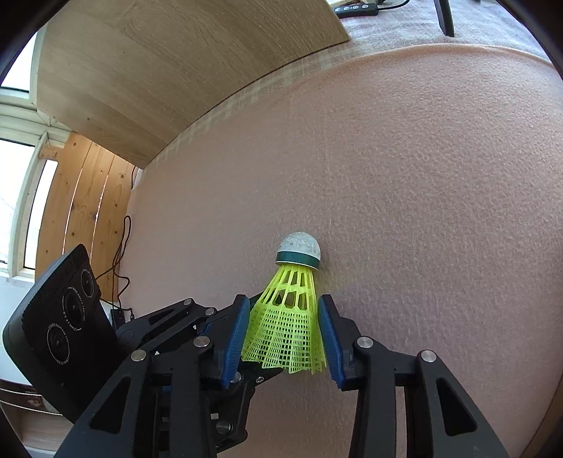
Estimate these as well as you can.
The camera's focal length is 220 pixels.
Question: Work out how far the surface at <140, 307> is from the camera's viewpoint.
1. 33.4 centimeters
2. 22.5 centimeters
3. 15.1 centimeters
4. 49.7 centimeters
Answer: 1. 33.4 centimeters

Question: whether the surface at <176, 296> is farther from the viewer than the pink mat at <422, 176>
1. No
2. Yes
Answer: 2. Yes

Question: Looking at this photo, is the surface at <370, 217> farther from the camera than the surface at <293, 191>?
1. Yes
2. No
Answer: 2. No

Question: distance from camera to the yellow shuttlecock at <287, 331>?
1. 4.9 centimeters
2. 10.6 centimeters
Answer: 2. 10.6 centimeters

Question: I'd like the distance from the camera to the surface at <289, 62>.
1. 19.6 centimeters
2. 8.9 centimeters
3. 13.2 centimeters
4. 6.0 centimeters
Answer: 1. 19.6 centimeters

